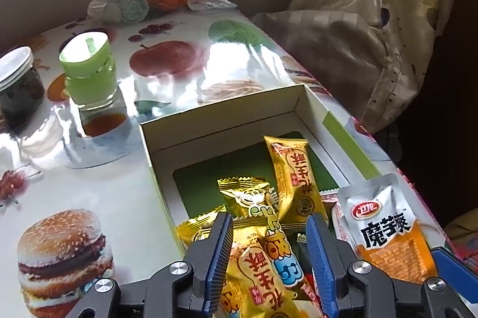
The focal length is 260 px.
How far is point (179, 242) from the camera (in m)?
0.137
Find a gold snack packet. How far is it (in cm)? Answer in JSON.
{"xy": [300, 199], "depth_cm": 17.4}
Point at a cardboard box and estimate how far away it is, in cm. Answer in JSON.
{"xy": [196, 136], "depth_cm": 20.1}
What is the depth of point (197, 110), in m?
0.183
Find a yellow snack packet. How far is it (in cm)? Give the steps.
Pixel: (244, 193)
Endpoints: (223, 197), (267, 195)
Apparent size = √((267 - 223)² + (197 - 195)²) = 44 px
Physical size ≈ 3.0 cm
Depth = focal length × physical size / apparent size = 260 × 3.0 / 44 = 17.7 cm
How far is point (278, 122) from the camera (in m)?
0.234
